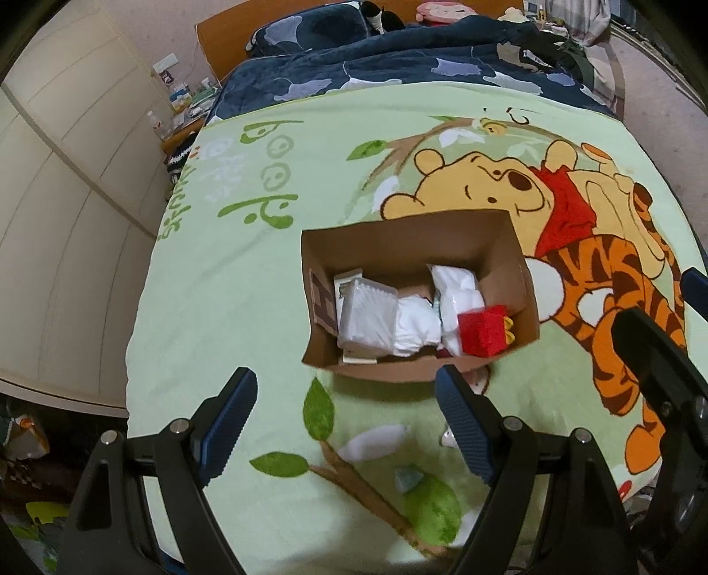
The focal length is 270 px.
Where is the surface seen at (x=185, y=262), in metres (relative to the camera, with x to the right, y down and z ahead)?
(-0.381, -0.085, 0.537)

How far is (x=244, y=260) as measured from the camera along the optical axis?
49.6 centimetres

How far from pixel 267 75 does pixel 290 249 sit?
901 millimetres

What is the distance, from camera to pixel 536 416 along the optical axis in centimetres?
29.0

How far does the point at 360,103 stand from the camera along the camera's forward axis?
0.588m

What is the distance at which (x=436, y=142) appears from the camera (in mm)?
480

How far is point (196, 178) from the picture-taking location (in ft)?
2.124

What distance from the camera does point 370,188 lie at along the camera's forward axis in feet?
1.566

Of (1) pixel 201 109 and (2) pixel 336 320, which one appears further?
(1) pixel 201 109

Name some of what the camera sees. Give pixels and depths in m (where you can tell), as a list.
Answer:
- clear cotton-swab box (365,316)
- open cardboard box (398,230): 0.286 m
- red box (482,336): 0.265 m
- panelled wall (67,199)

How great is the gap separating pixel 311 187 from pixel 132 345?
56.5cm

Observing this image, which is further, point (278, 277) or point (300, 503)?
point (278, 277)

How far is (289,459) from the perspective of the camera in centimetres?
35.5

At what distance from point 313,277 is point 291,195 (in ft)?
1.005

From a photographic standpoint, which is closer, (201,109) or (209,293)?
(209,293)

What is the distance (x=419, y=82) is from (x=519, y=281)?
699mm

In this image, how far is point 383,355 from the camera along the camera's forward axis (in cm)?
32.9

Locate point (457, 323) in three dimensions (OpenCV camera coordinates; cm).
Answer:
(12.5, 2.8, 30.1)
